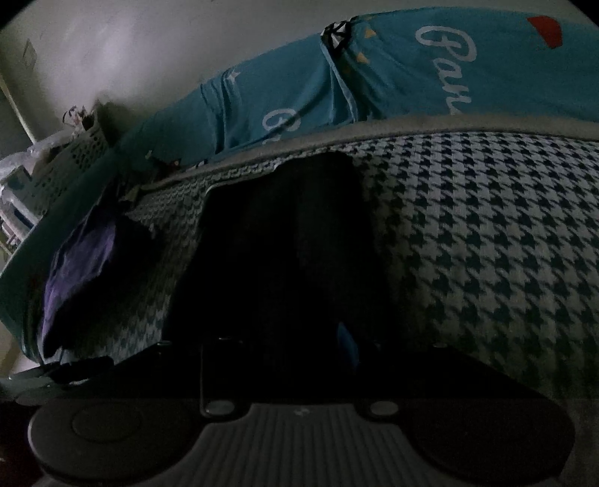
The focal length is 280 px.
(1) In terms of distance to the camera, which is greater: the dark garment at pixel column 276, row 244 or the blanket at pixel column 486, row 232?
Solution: The dark garment.
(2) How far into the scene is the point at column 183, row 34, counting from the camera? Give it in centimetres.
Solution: 43.4 cm.
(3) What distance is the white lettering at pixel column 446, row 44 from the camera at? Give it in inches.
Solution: 9.9 in.
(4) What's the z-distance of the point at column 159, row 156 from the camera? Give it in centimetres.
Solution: 60.6 cm.
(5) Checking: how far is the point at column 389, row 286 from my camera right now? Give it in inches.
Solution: 8.0 in.
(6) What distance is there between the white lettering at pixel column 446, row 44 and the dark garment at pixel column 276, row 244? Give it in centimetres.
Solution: 34.7 cm.
